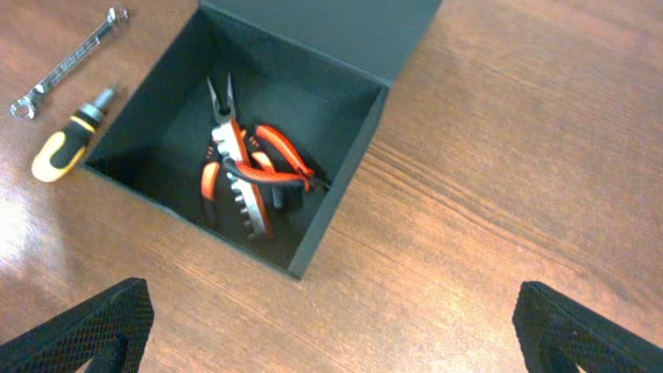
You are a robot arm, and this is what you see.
Question: Tell me which way, left or right, the TCP should go for the yellow-handled screwdriver.
Answer: left

Question: Would the yellow-handled screwdriver remain out ahead of the end effector after it moves 0.37 meters forward?
Answer: Nope

